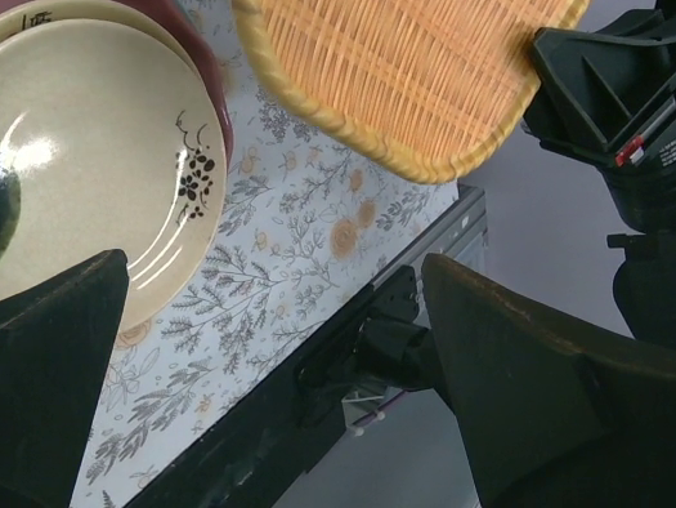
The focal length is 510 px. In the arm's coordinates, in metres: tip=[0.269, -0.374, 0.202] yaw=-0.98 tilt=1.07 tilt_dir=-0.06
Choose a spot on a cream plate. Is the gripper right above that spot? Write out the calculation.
Cream plate: at (75, 146)
Where the gripper would land: (66, 219)
Gap right in the image: about 0.004 m
Gap up in the image: about 0.035 m
Image right, in the arm's axes = (cos(yaw), sin(yaw)) = (cos(-0.98), sin(-0.98)) = (0.557, -0.830)
Image up, in the arm's axes = (-sin(yaw), cos(yaw)) = (0.830, 0.557)
Move = gap right * image right + gap up * image up = 0.004 * (0.557, -0.830) + 0.035 * (0.830, 0.557) = (0.031, 0.016) m
Target = tip + move = (0.269, -0.374) + (0.031, 0.016) = (0.300, -0.358) m
Distance to move = sqrt(0.031^2 + 0.016^2) = 0.035 m
Lined up (within 0.02 m)? 0.035 >= 0.02, so no
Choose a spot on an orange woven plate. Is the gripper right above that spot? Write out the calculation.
Orange woven plate: at (389, 5)
Where the gripper would land: (66, 219)
Gap right in the image: about 0.086 m
Gap up in the image: about 0.094 m
Image right, in the arm's axes = (cos(yaw), sin(yaw)) = (cos(-0.98), sin(-0.98)) = (0.557, -0.830)
Image up, in the arm's axes = (-sin(yaw), cos(yaw)) = (0.830, 0.557)
Move = gap right * image right + gap up * image up = 0.086 * (0.557, -0.830) + 0.094 * (0.830, 0.557) = (0.126, -0.019) m
Target = tip + move = (0.269, -0.374) + (0.126, -0.019) = (0.395, -0.393) m
Distance to move = sqrt(0.126^2 + (-0.019)^2) = 0.127 m
Lined up (within 0.02 m)? 0.127 >= 0.02, so no
